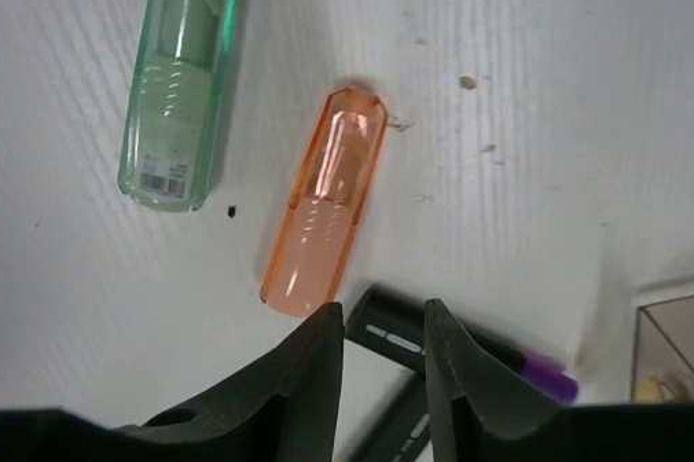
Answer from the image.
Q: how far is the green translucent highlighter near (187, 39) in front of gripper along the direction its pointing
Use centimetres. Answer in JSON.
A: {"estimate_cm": 5.9}
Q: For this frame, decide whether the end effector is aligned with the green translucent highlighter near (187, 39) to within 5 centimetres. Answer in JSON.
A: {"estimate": false}
